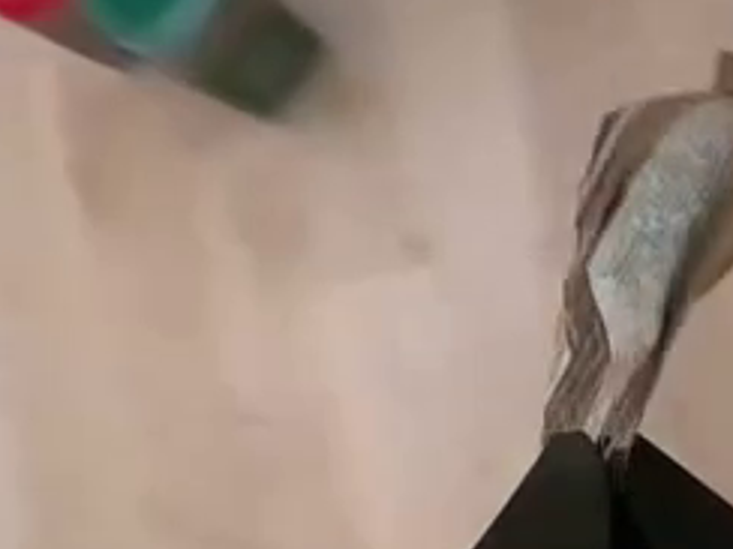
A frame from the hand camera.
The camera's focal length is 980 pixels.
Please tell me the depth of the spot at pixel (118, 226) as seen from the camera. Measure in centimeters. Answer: 41.5 centimeters
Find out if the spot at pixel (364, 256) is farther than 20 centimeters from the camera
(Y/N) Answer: Y
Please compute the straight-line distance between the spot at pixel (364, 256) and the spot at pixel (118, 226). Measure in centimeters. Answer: 10.3 centimeters
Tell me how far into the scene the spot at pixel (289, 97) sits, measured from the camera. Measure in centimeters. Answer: 39.5 centimeters
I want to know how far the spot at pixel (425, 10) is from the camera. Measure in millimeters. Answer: 390 millimeters
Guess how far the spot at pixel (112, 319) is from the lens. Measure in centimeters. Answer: 41.4 centimeters
